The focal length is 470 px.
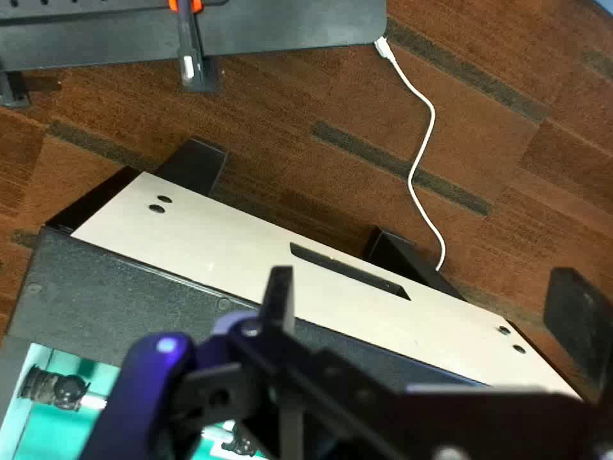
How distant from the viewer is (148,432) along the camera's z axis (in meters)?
0.08

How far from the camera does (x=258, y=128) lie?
1298mm

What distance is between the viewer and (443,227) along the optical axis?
4.778 feet

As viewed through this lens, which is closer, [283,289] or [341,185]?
[283,289]

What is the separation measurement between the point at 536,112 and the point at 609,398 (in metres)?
1.49

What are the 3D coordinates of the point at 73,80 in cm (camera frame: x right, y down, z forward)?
(-58.5, -37.7, 121.8)

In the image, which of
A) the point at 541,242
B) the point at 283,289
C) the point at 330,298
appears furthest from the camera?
the point at 541,242

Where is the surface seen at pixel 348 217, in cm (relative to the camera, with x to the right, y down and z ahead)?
(12.9, -3.8, 140.7)

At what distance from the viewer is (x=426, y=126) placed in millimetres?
1347

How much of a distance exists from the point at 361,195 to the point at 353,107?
254 millimetres

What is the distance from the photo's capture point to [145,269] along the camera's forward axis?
46.0 centimetres

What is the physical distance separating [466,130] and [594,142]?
433 mm

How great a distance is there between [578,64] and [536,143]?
0.25m

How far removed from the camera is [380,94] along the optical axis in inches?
51.29

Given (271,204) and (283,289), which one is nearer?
(283,289)

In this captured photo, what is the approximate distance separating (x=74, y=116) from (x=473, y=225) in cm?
118.3

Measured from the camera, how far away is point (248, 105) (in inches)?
50.22

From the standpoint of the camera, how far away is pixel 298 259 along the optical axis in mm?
668

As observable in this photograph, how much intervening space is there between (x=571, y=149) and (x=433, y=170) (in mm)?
451

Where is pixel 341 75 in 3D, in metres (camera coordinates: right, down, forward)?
(0.097, -0.421, 1.276)

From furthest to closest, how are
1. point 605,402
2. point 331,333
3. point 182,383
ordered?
1. point 331,333
2. point 182,383
3. point 605,402

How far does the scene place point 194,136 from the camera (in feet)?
4.20
